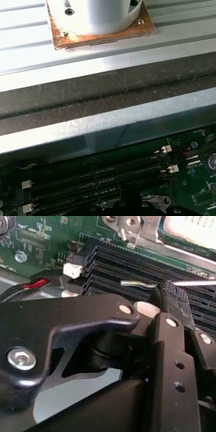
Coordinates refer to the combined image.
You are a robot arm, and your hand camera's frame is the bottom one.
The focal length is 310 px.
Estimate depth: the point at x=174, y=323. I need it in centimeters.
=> That's 12.2 centimeters.
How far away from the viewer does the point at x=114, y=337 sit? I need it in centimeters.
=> Depth: 11.1 centimeters.
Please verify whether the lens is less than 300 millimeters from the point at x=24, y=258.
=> yes
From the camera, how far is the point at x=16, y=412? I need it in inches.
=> I'd estimate 2.9 inches.
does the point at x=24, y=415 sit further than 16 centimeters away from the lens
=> no
